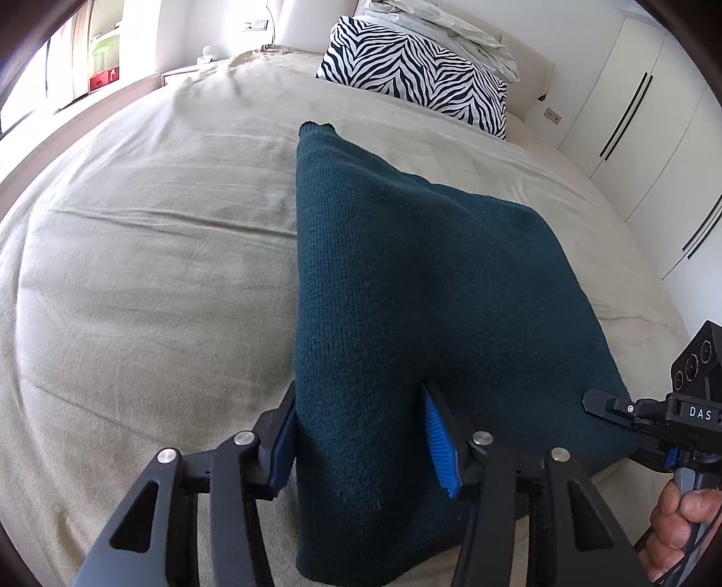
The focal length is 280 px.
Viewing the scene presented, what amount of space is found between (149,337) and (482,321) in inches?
6.25

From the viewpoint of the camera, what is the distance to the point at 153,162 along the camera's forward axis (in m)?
0.160

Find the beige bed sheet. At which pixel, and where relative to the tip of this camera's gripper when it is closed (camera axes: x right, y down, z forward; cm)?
(149,270), offset (-11.0, -5.6, -1.9)

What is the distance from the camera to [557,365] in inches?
5.15

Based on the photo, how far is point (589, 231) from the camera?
387 millimetres

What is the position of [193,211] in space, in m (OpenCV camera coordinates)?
(-0.105, -0.062, 0.140)

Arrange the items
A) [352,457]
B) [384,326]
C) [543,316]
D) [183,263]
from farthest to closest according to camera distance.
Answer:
[543,316] > [183,263] > [384,326] > [352,457]

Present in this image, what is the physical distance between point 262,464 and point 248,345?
0.056 m

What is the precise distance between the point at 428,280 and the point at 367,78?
28.82 inches

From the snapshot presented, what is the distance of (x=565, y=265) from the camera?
17.6cm

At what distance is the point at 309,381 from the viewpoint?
8.8 cm

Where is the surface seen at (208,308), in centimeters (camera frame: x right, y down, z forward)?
(-7.0, -0.2, 11.2)

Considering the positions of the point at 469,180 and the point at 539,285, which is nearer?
the point at 539,285

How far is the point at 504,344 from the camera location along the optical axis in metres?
0.129

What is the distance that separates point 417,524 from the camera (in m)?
0.079

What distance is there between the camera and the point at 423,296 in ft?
0.399

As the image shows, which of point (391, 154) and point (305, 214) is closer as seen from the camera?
point (305, 214)

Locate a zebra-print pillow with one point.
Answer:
[415, 72]

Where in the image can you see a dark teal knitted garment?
(406,280)

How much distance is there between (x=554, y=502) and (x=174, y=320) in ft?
0.497
